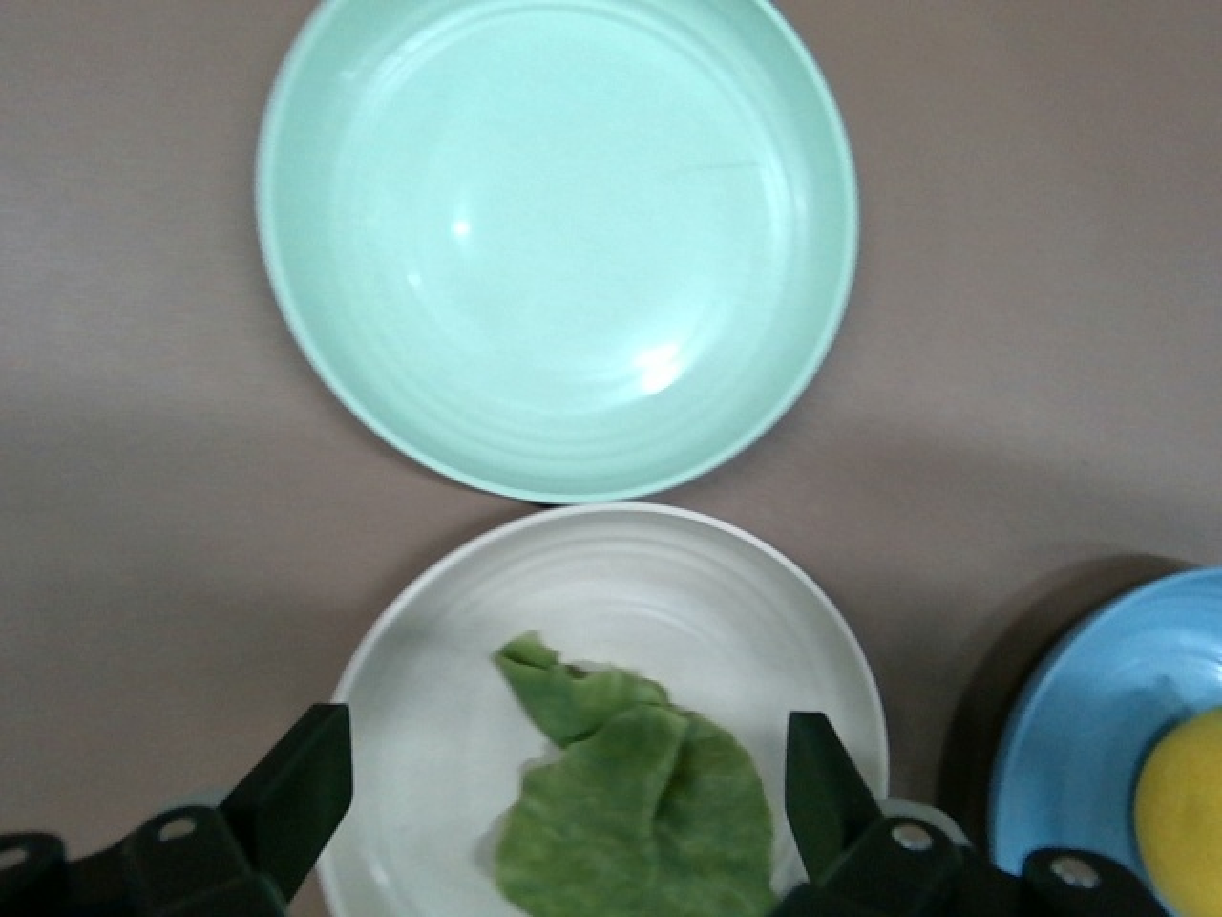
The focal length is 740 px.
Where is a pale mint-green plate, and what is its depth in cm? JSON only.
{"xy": [558, 224], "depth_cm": 26.6}
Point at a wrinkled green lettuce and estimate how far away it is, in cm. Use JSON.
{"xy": [646, 820], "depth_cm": 25.1}
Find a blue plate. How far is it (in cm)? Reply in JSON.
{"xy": [1138, 667], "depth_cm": 29.4}
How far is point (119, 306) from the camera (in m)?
0.249
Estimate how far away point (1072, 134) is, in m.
0.302
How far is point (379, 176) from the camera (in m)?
0.253
